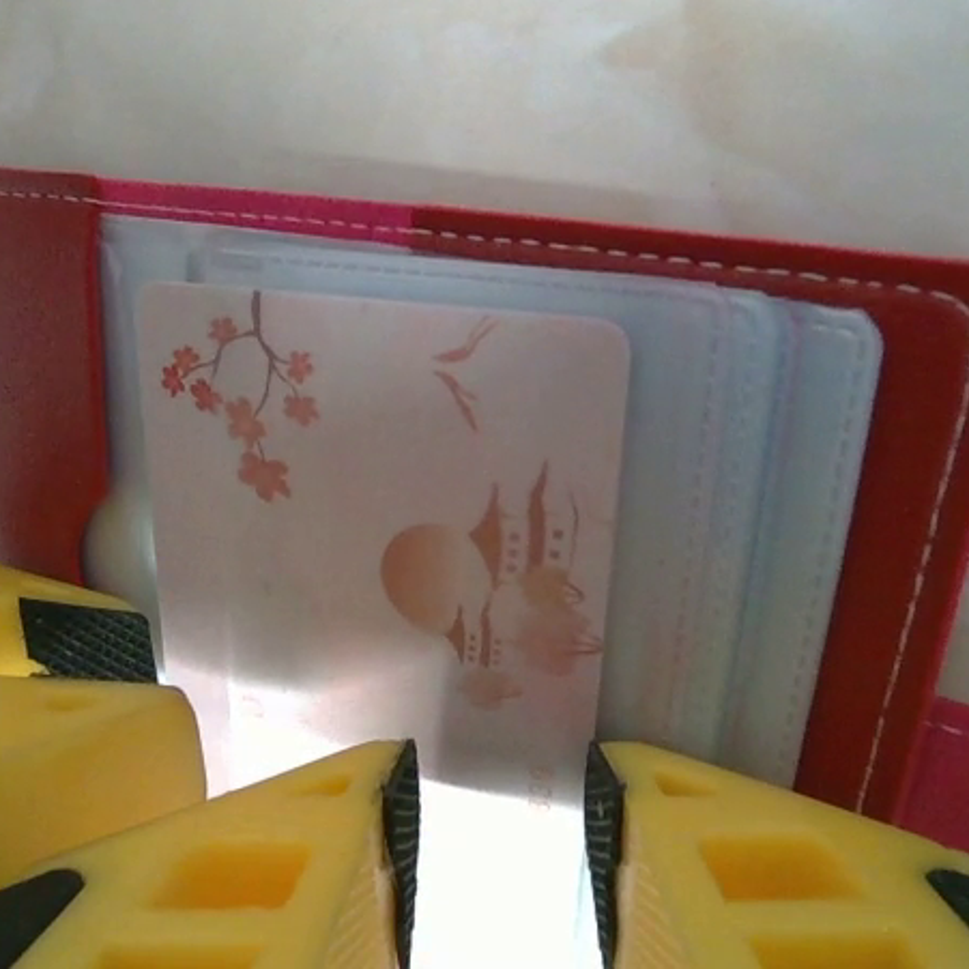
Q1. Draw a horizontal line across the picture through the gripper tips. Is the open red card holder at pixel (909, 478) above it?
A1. Yes.

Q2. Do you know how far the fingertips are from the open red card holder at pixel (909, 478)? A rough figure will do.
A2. I estimate 5 centimeters.

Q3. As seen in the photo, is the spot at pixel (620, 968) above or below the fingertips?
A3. The spot at pixel (620, 968) appears below the fingertips in the photo.

